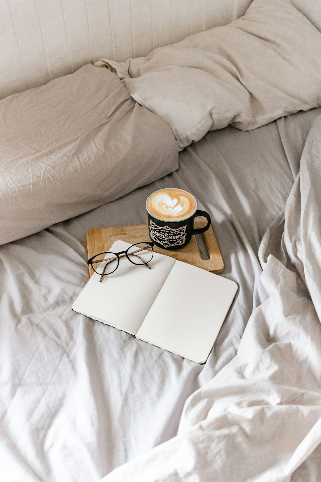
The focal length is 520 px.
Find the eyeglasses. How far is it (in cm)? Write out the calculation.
Location: (114, 258)
Edges: (91, 267), (152, 250)
Apparent span = √((152 - 91)² + (267 - 250)²) = 63 px
Physical span ≈ 11.0 cm
Depth = focal length · physical span / apparent span = 520 · 11.0 / 63 = 90.8 cm
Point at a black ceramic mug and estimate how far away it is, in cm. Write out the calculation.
Location: (173, 218)
Edges: (166, 188), (180, 247)
Apparent span = √((180 - 166)² + (247 - 188)²) = 61 px
Physical span ≈ 10.4 cm
Depth = focal length · physical span / apparent span = 520 · 10.4 / 61 = 88.7 cm
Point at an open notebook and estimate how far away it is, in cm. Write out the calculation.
Location: (161, 304)
Edges: (83, 288), (225, 315)
Apparent span = √((225 - 83)² + (315 - 288)²) = 145 px
Physical span ≈ 23.4 cm
Depth = focal length · physical span / apparent span = 520 · 23.4 / 145 = 83.9 cm
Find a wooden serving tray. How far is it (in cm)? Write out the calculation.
Location: (142, 234)
Edges: (87, 236), (220, 252)
Apparent span = √((220 - 87)² + (252 - 236)²) = 134 px
Physical span ≈ 24.1 cm
Depth = focal length · physical span / apparent span = 520 · 24.1 / 134 = 93.5 cm
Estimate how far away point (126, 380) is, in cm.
77.7
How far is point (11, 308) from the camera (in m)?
0.849
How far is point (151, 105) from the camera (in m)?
1.086
